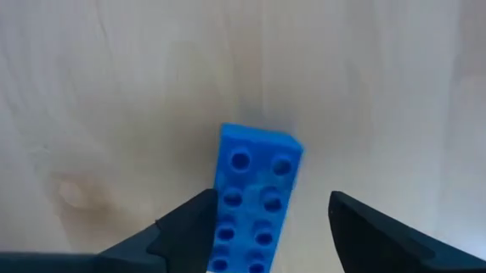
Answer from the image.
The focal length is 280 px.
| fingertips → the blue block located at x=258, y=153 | 22 mm |
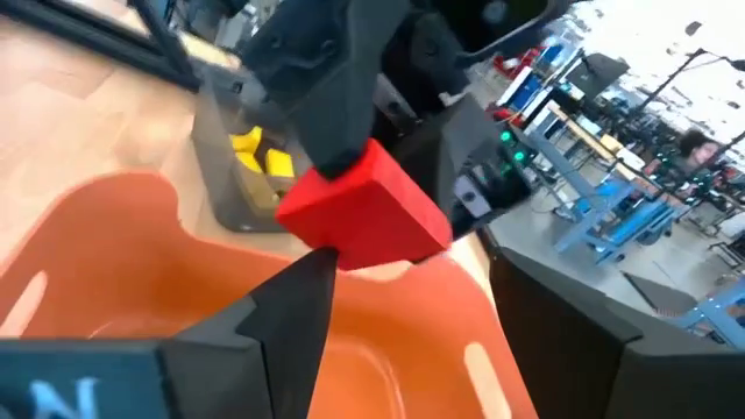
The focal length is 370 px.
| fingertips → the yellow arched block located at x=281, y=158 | 383 mm |
